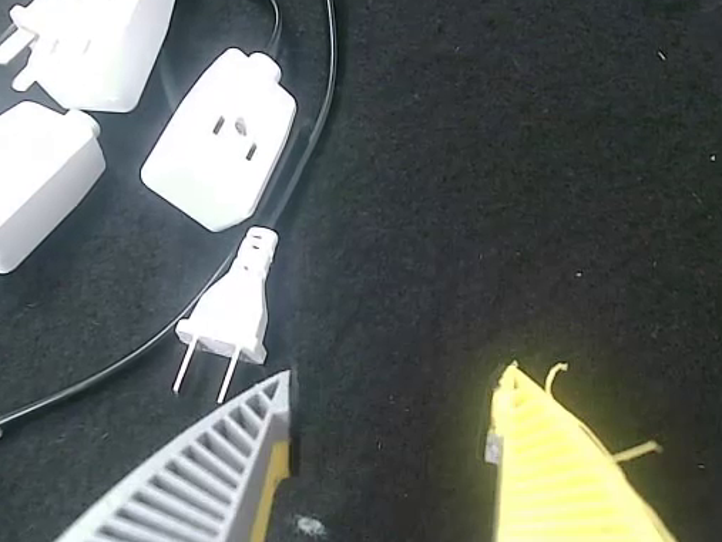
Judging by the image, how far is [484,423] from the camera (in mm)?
175

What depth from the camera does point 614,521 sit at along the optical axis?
8.4 centimetres

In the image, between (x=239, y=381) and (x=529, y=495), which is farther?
(x=239, y=381)

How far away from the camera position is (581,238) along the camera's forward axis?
20.2 cm

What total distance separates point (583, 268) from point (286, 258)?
0.295 feet

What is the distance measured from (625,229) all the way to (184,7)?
17.5 centimetres

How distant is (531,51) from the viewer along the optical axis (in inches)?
9.40

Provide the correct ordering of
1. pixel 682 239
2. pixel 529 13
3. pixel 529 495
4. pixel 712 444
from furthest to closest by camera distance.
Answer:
1. pixel 529 13
2. pixel 682 239
3. pixel 712 444
4. pixel 529 495

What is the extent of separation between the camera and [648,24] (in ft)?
0.804

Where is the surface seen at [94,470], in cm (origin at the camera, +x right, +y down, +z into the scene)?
(-7.0, 5.2, 16.8)

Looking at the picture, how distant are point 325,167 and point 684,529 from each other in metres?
0.145

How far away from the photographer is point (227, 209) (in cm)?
18.8

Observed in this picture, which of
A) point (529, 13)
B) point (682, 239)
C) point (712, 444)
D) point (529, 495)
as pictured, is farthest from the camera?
point (529, 13)

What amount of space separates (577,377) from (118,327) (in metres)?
0.131

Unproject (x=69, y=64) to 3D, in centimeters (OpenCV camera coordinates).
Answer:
(-8.8, -6.2, 19.6)

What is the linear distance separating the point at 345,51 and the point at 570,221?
0.101 m

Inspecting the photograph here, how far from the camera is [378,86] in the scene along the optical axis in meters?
0.230

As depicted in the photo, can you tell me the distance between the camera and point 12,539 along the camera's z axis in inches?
6.33

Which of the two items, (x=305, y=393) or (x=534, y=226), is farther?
(x=534, y=226)

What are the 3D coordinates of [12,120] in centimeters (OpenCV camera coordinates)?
(-10.5, -4.5, 19.7)

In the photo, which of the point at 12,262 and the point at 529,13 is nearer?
the point at 12,262

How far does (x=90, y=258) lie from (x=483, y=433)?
0.127m

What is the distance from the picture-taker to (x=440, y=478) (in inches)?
6.62
